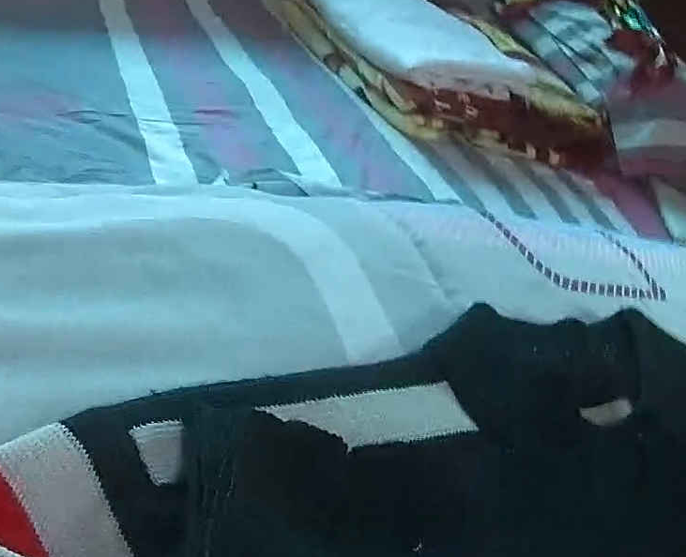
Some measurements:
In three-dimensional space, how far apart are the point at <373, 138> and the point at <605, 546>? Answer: approx. 1016 millimetres
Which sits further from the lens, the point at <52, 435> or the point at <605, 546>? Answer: the point at <605, 546>
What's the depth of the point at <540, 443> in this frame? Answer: approx. 221 millimetres
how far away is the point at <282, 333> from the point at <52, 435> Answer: approx. 92 millimetres
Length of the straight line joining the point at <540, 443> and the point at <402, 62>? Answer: approx. 1066 millimetres
